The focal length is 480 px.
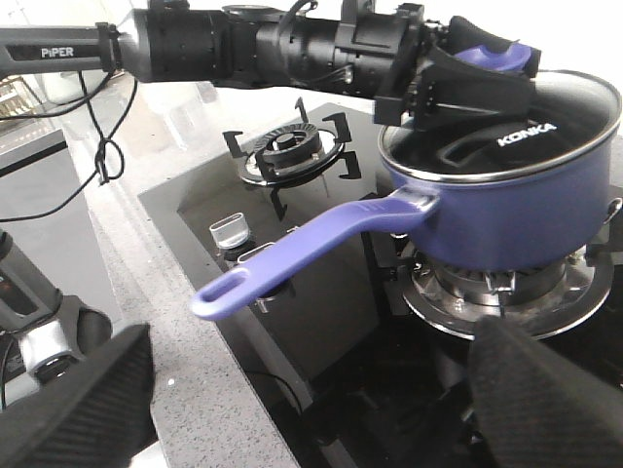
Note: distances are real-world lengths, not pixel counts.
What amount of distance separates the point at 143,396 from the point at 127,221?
71.1 centimetres

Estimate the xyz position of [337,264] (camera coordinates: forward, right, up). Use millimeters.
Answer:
(516, 24, -44)

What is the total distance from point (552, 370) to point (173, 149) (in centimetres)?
97.9

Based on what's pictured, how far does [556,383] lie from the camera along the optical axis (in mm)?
80

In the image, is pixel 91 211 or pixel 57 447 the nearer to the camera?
pixel 57 447

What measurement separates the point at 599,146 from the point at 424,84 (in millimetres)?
114

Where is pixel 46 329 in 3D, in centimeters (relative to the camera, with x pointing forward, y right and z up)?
(45.4, -25.4, -9.9)

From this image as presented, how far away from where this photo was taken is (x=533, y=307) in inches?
14.56

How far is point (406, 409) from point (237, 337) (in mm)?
186

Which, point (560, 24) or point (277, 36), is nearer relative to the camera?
point (277, 36)

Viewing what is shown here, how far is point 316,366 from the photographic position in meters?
0.41

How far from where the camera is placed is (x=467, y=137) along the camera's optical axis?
1.069 ft

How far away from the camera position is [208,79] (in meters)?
0.40

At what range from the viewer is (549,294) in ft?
1.23

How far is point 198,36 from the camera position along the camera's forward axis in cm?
37.0

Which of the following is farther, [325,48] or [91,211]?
[91,211]

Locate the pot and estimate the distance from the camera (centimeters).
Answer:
(496, 209), 29.8 centimeters

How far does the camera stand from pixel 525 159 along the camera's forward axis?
0.957 ft

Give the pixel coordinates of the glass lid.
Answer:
(516,132)
